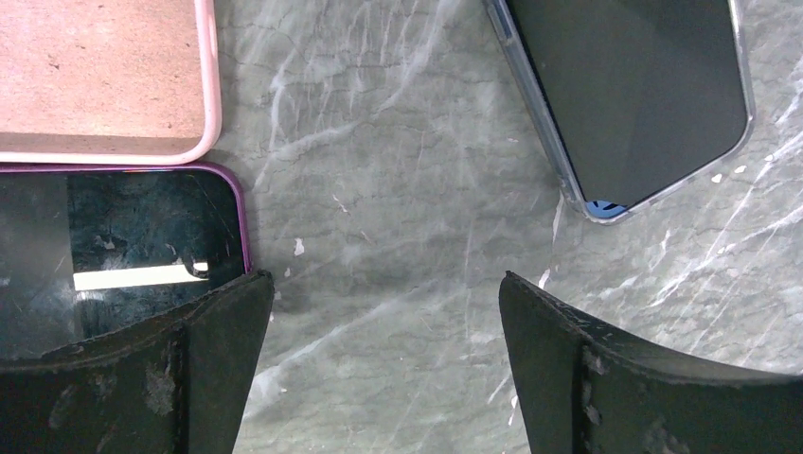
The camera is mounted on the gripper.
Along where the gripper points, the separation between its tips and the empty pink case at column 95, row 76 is 0.029 meters.
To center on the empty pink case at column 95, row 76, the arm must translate left.
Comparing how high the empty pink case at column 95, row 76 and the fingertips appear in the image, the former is higher.
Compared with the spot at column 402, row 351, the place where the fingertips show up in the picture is higher.
